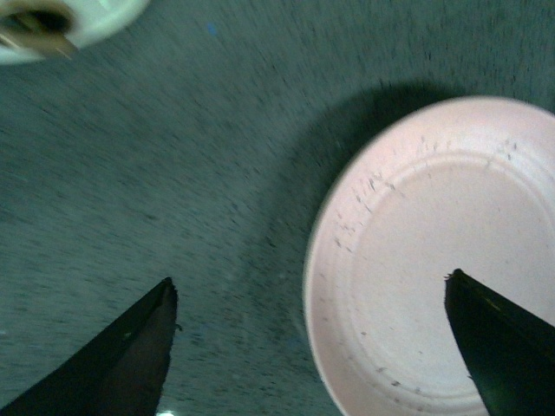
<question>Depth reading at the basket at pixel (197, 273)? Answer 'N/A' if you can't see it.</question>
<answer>N/A</answer>
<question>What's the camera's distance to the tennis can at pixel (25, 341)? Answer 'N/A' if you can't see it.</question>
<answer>N/A</answer>
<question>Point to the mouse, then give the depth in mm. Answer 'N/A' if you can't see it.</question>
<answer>N/A</answer>
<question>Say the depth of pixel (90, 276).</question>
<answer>211 mm</answer>
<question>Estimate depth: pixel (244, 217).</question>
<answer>225 mm</answer>
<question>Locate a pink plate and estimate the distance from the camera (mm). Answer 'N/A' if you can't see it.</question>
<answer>(434, 260), 234 mm</answer>
